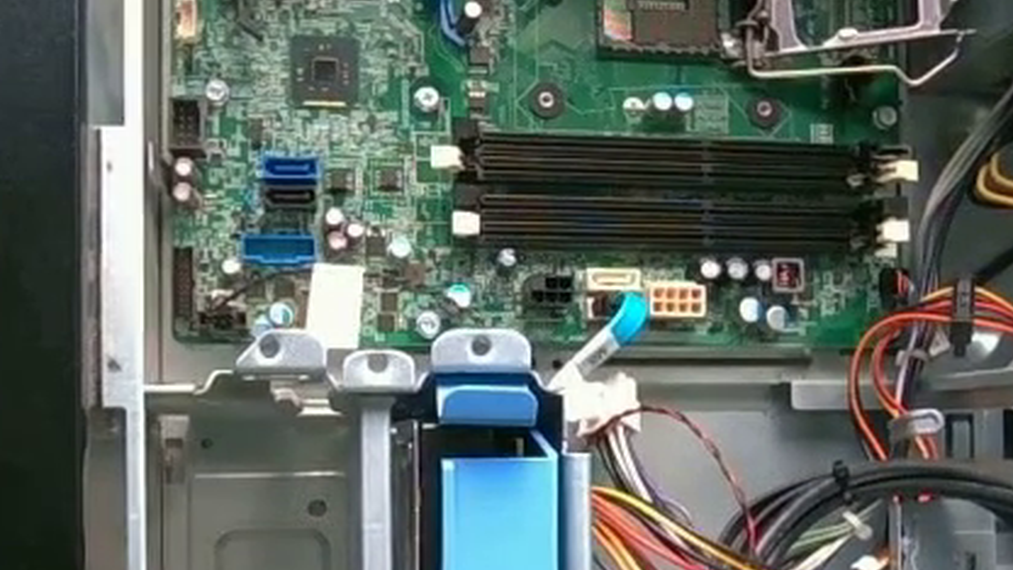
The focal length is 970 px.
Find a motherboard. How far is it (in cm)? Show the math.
Pixel: (461, 103)
Opposite edges: (171, 86), (899, 86)
Size in the image = 899 − 171 = 728 px
True size ≈ 24.0 cm
Depth = focal length × true size ÷ size in the image = 970 × 24.0 ÷ 728 = 32.0 cm
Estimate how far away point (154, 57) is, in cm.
29.1
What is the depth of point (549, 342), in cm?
31.4
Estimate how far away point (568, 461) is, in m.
0.181
